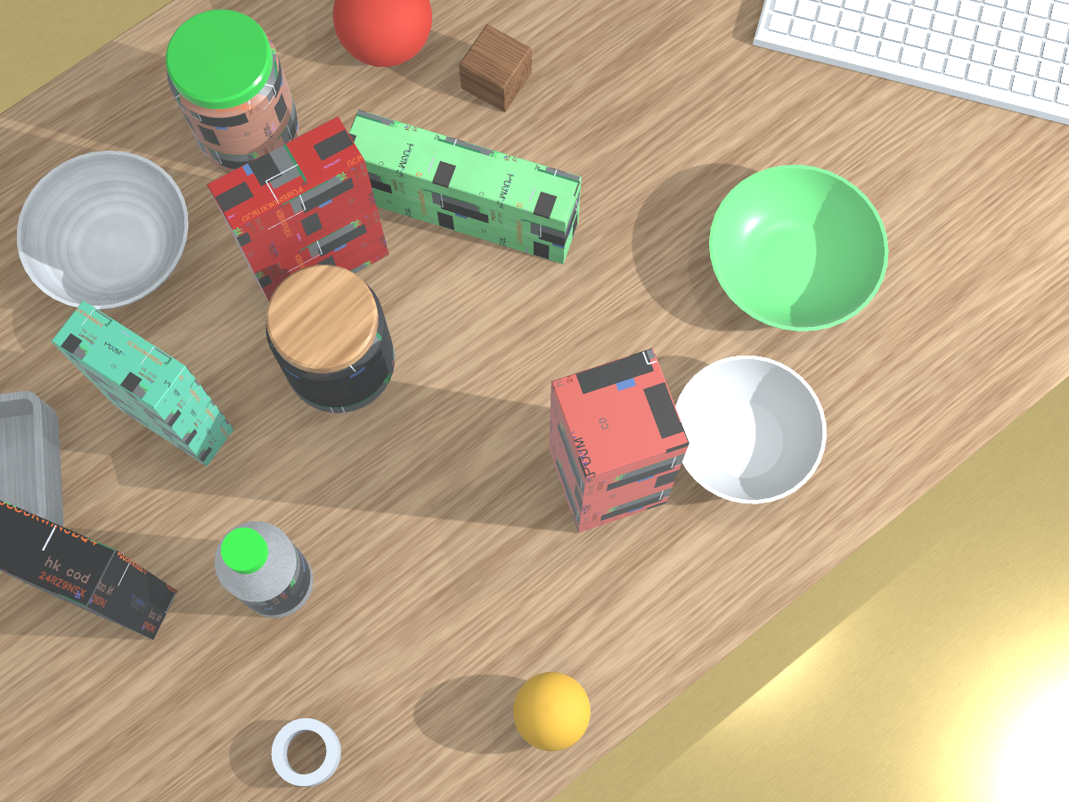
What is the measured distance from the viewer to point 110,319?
1.007 metres

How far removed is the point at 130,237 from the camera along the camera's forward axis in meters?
1.199

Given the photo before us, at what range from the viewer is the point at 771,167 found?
3.859 feet

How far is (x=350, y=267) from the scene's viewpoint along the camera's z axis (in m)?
1.178

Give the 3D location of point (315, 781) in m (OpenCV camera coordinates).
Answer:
(-0.159, 0.277, 1.062)

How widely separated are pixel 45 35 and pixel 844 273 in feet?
4.604

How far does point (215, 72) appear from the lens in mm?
1105

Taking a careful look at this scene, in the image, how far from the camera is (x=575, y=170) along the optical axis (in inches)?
48.00

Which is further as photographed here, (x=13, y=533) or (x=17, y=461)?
(x=17, y=461)

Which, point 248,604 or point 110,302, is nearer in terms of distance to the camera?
point 248,604

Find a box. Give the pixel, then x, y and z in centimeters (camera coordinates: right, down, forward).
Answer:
[143,382], at (-26.6, -1.2, 99.4)

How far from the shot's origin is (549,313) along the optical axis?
118.3cm

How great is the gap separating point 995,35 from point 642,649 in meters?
0.600

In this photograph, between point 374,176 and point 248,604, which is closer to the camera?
point 248,604

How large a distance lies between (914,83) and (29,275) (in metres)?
0.744

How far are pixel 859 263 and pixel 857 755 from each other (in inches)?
34.02

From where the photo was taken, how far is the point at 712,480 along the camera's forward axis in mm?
1126

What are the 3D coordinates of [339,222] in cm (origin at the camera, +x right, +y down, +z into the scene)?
(-14.6, -13.4, 109.4)
